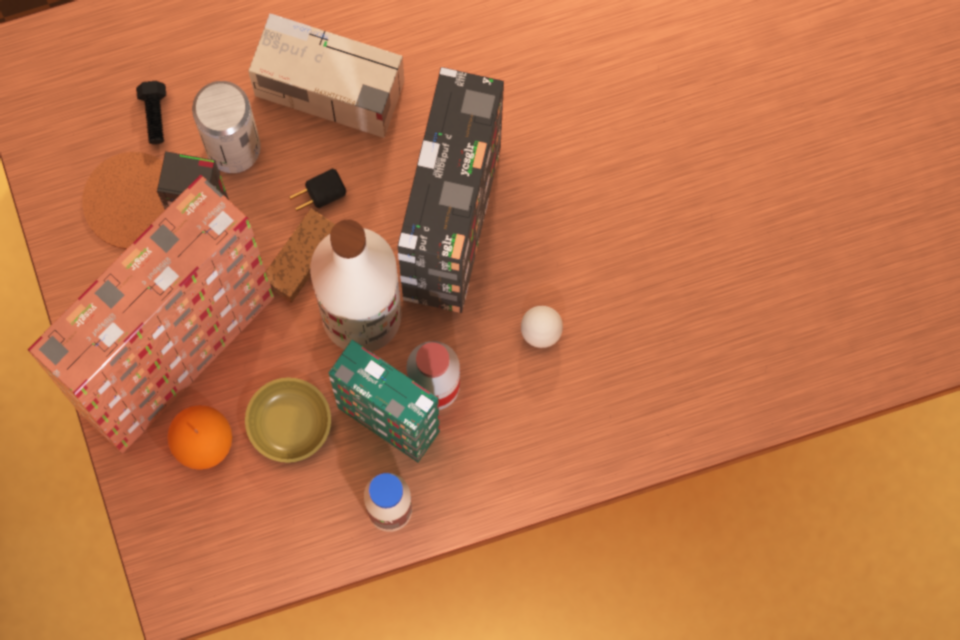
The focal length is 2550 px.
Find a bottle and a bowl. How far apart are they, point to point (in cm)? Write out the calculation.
Bottle: pixel (388, 502), depth ≈ 227.5 cm
Bowl: pixel (288, 420), depth ≈ 240.8 cm
Offset in the image plane ≈ 12.0 cm
Depth offset = 240.8 - 227.5 = 13.3 cm
Total distance = √(offset in the image plane² + depth offset²) = √(12.0² + 13.3²) = 17.9 cm
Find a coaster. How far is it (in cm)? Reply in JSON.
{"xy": [123, 197], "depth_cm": 245.4}
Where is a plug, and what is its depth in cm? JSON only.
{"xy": [323, 189], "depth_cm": 243.7}
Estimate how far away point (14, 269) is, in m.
3.33
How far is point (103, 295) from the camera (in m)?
2.13
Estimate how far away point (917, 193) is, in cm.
246.4
